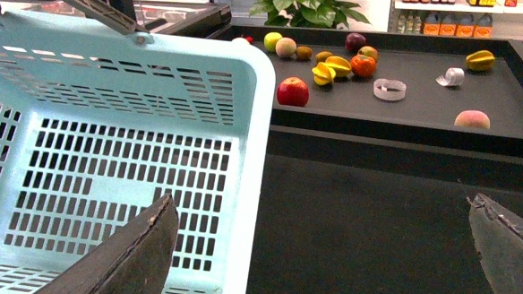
Q: In the left-right direction, how far is the basket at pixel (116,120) from the fingers? Give it in cm. Tell me briefly.
A: Around 23.8 centimeters to the left.
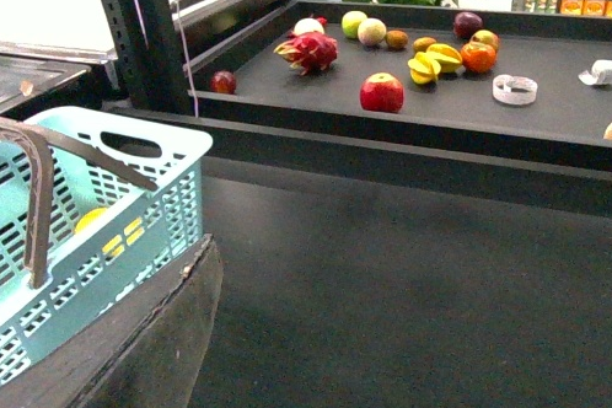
Q: In the left-right direction, how far is the basket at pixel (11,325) from the fingers? Give it in cm. Tell me briefly.
A: Around 28.8 centimeters to the left.
